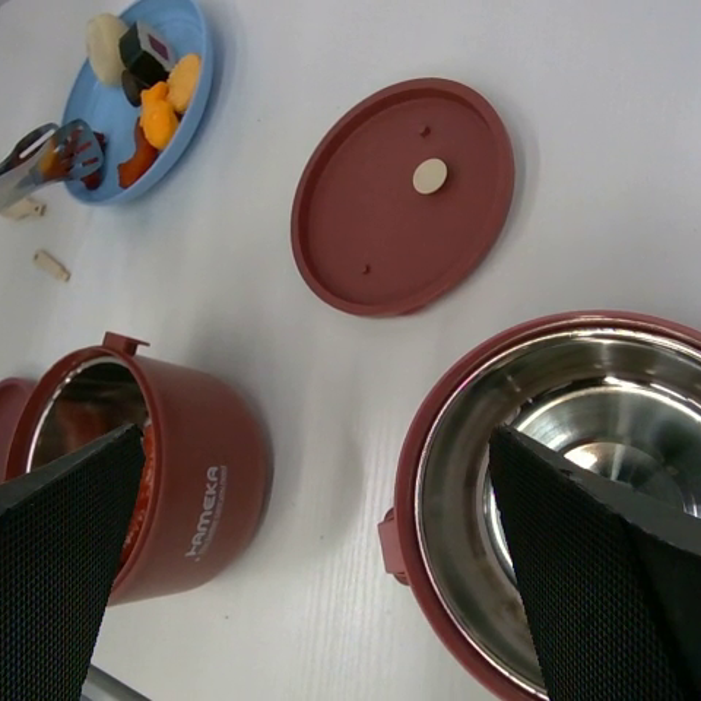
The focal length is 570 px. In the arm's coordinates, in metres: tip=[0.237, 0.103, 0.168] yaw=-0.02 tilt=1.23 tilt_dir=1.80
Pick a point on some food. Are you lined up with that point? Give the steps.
Food: at (154, 88)
Spot straight below the gripper: (504, 473)
Error right in the picture ≈ -0.257 m
Error up in the picture ≈ 0.325 m
Picture right, in the arm's axes = (cos(yaw), sin(yaw)) = (cos(-0.02), sin(-0.02)) = (1.000, -0.020)
Picture up, in the arm's axes = (-sin(yaw), cos(yaw)) = (0.020, 1.000)
Move = error right × picture right + error up × picture up = -0.257 × (1.000, -0.020) + 0.325 × (0.020, 1.000) = (-0.251, 0.330) m
New position = tip + move = (0.237, 0.103) + (-0.251, 0.330) = (-0.014, 0.433) m
Length of the move = √((-0.251)² + 0.330²) = 0.415 m
Lined up (within 0.02 m)? 0.415 ≥ 0.02, so no
